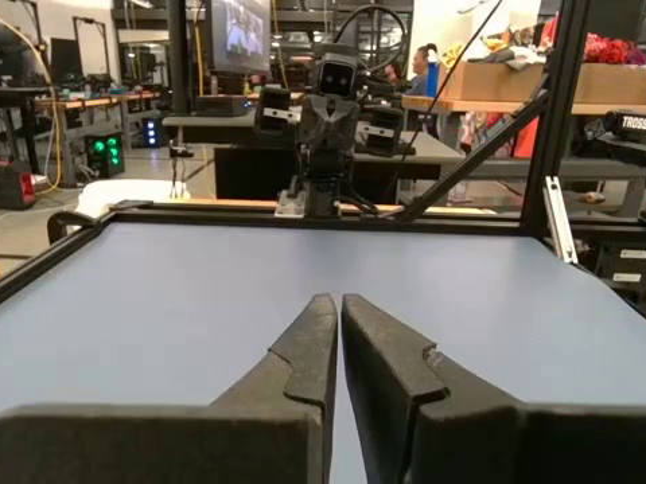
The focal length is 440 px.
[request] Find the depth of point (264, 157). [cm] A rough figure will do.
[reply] Around 122 centimetres.
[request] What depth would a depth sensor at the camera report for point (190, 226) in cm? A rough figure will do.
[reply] Around 81 centimetres.
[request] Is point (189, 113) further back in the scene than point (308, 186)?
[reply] Yep.
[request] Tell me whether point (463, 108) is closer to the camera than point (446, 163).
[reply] Nope.
